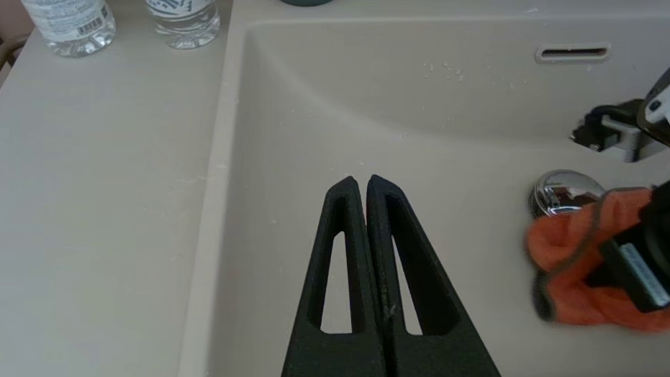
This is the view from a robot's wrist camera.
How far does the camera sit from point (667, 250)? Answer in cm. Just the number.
29.6
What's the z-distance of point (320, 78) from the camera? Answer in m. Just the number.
0.438
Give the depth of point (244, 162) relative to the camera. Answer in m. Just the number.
0.322
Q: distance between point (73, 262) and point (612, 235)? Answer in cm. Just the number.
39.3
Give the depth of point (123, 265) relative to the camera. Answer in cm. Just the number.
32.8
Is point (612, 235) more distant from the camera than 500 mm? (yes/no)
no
